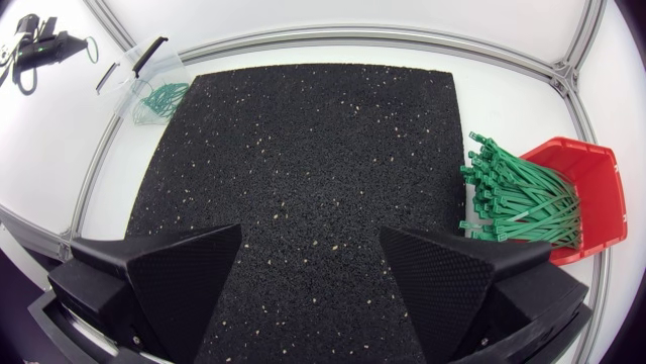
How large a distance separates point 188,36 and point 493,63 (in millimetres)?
828

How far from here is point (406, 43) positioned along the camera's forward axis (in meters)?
0.406

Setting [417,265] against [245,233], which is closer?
[417,265]

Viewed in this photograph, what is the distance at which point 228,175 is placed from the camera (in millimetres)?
356

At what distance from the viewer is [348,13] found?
42.1cm

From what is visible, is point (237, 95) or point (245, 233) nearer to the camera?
point (245, 233)

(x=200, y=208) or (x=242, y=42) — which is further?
(x=242, y=42)

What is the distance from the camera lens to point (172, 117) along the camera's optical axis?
0.469 metres

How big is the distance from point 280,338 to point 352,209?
19.7 cm

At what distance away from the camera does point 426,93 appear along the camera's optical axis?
34.0cm

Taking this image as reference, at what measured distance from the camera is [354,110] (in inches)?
13.97

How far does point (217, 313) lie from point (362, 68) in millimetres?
477

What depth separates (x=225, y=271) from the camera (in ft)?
0.281

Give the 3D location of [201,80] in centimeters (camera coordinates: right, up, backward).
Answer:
(-28.6, 23.0, -50.4)

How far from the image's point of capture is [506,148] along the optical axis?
278mm

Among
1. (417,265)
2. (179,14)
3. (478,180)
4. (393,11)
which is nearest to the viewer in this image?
(417,265)

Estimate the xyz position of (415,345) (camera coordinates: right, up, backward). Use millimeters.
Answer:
(123, -211, -197)

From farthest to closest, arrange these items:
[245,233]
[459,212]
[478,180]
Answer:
[245,233] → [459,212] → [478,180]

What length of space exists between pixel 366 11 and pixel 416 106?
25.8 cm

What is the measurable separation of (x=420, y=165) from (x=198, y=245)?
11.57 inches

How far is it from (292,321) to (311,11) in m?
0.585

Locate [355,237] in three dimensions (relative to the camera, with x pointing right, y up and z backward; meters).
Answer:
(0.053, -0.082, -0.274)

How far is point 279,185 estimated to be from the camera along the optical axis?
1.076 ft
